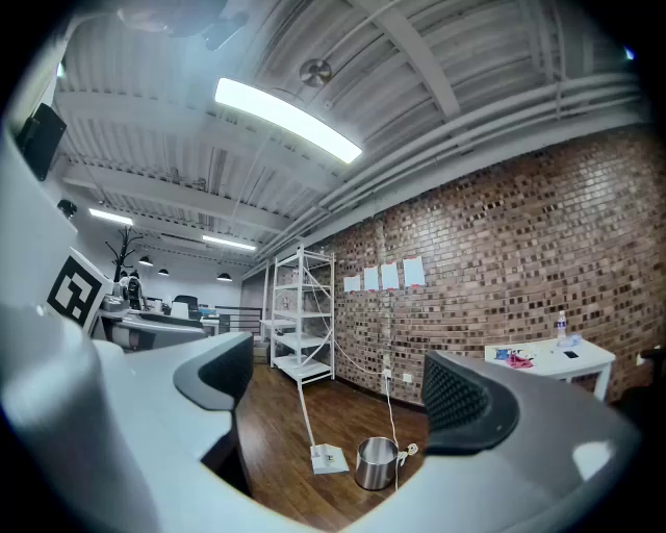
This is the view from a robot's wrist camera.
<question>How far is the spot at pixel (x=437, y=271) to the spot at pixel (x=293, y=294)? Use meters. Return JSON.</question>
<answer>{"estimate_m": 2.77}</answer>
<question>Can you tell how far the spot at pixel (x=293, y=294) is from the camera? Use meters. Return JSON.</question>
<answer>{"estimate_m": 3.32}</answer>
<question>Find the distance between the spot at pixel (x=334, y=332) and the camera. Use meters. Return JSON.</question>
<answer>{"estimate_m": 2.26}</answer>
